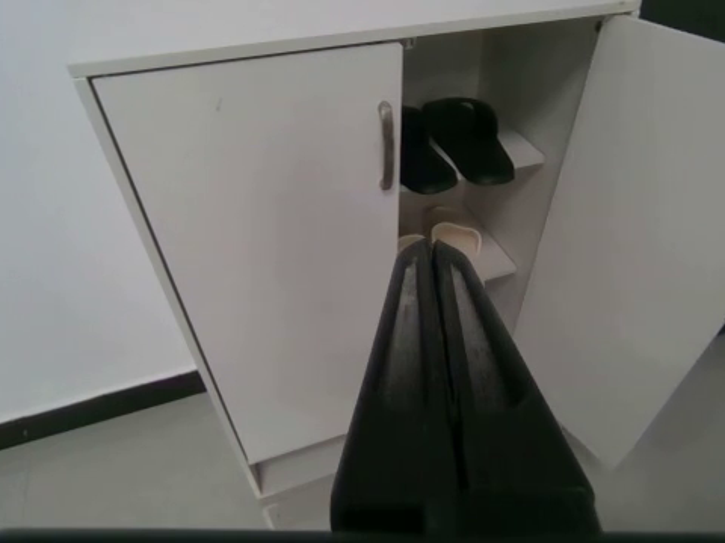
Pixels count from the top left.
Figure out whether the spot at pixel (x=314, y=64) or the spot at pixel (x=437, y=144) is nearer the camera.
the spot at pixel (x=314, y=64)
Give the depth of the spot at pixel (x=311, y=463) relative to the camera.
around 101.7 centimetres
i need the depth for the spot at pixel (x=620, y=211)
around 65.5 centimetres
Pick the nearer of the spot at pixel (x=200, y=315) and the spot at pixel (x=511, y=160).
the spot at pixel (x=200, y=315)
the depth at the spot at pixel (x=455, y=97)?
around 87.6 centimetres
